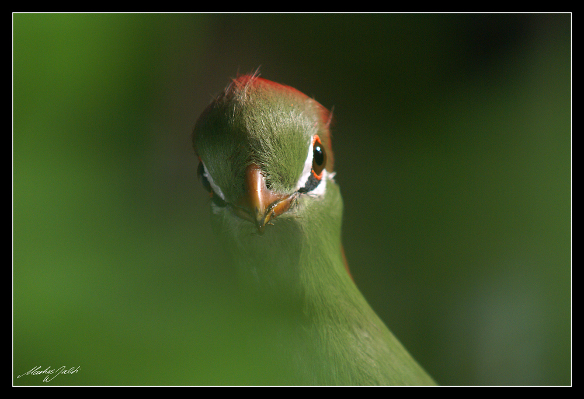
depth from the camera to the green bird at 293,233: 0.101 metres
